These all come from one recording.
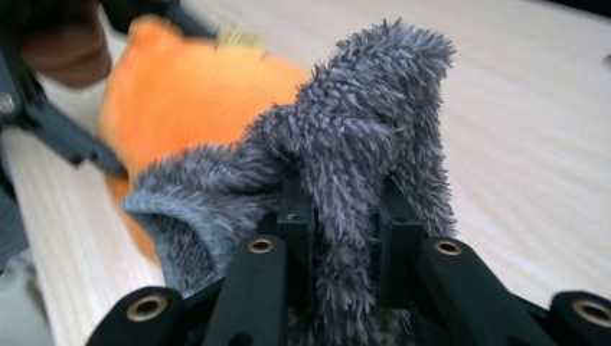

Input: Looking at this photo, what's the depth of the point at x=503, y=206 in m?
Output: About 0.21m.
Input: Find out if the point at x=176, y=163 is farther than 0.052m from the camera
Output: Yes.
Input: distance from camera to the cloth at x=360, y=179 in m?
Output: About 0.08m.
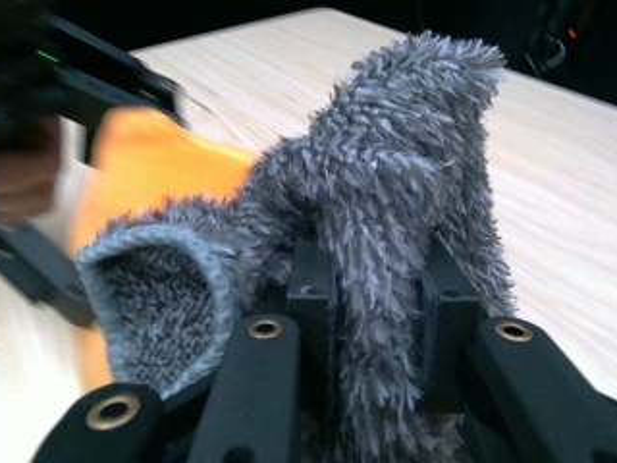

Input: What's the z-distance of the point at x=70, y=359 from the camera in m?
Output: About 0.22m.
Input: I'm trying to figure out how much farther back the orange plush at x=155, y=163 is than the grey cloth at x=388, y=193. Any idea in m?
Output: About 0.07m.
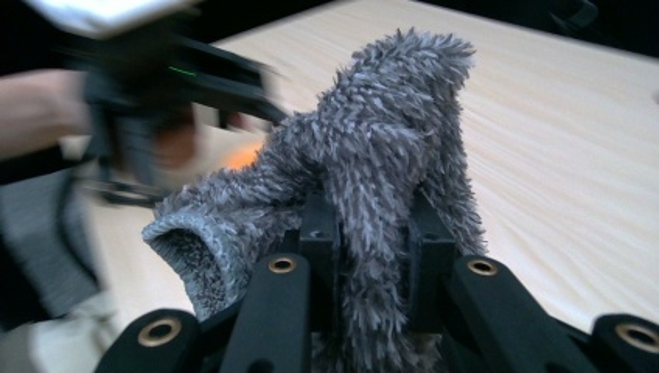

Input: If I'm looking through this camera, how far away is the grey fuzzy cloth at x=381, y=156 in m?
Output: About 0.08m.
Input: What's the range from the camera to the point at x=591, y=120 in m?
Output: About 0.33m.
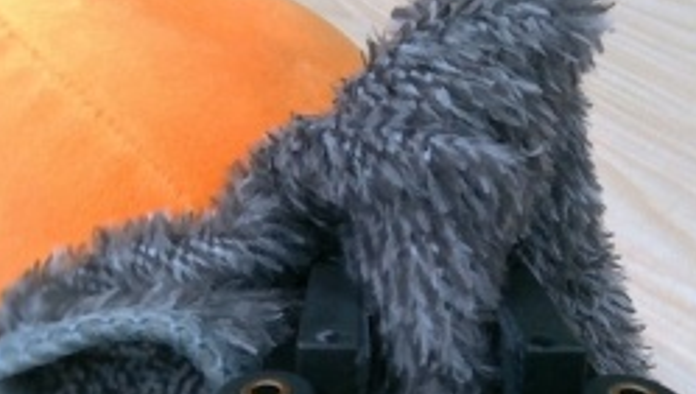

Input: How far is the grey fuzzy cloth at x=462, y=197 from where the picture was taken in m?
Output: About 0.08m.
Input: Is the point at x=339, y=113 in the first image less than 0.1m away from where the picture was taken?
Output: Yes.
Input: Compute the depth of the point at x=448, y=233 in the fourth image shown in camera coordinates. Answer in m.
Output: About 0.08m.
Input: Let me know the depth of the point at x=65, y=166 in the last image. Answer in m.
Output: About 0.11m.
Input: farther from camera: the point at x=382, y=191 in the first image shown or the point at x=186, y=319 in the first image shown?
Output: The point at x=382, y=191 in the first image shown.
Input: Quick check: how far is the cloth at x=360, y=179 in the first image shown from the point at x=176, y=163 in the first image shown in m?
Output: About 0.06m.
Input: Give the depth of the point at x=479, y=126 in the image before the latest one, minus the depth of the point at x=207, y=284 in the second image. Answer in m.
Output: 0.25m.
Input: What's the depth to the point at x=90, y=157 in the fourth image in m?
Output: About 0.11m.
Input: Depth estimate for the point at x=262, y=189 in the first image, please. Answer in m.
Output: About 0.09m.
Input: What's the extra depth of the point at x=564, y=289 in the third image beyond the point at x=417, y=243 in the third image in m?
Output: About 0.14m.
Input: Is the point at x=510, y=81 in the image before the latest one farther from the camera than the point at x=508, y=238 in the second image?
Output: Yes.
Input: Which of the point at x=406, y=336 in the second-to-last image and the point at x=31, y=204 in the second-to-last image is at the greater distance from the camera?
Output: The point at x=31, y=204 in the second-to-last image.
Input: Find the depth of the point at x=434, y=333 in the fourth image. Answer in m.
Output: About 0.08m.
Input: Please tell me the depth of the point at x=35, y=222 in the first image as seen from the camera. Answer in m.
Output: About 0.21m.
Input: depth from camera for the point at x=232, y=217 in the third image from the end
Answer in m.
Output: About 0.10m.
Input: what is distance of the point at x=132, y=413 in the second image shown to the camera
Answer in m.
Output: About 0.06m.
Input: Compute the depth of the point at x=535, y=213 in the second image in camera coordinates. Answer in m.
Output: About 0.31m.
